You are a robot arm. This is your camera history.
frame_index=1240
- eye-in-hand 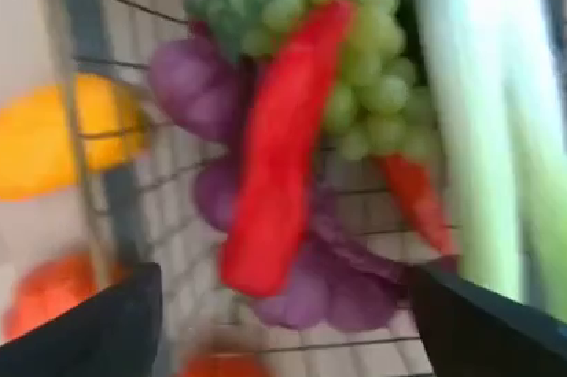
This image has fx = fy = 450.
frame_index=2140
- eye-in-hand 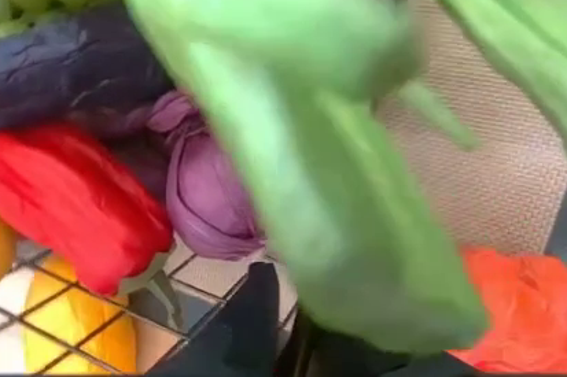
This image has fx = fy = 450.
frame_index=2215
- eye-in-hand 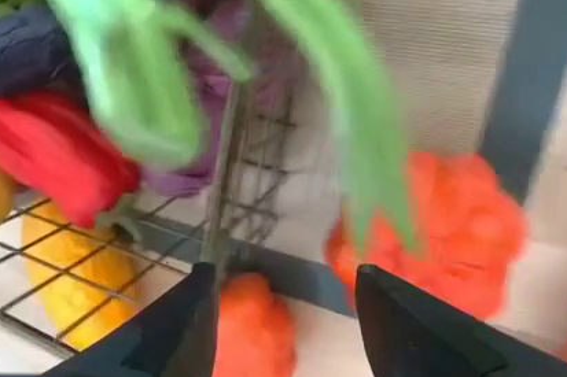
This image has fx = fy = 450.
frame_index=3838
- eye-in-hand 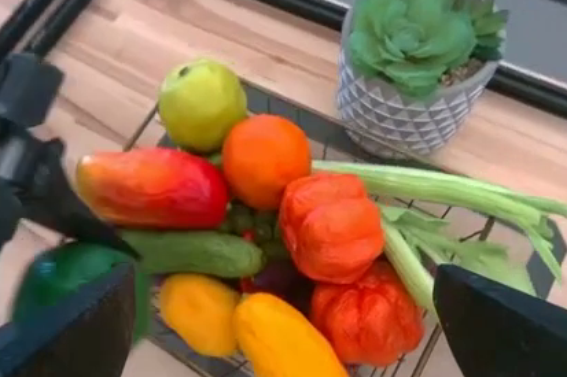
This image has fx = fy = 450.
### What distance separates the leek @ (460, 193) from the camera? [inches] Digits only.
11.9

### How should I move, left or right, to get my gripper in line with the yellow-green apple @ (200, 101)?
left

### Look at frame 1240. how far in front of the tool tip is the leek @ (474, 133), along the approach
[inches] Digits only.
3.2

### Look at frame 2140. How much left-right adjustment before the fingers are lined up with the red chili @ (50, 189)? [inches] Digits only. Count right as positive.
-2.7

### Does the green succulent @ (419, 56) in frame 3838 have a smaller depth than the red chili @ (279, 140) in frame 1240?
No.

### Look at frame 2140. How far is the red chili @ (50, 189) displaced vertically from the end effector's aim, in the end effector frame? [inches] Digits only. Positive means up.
0.6

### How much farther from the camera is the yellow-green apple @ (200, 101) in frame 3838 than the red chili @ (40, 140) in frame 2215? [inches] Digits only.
6.8

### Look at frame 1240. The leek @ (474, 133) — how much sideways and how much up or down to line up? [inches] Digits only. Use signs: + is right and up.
[3.1, 0.8]

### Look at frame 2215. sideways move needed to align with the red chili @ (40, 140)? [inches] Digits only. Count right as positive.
-3.6

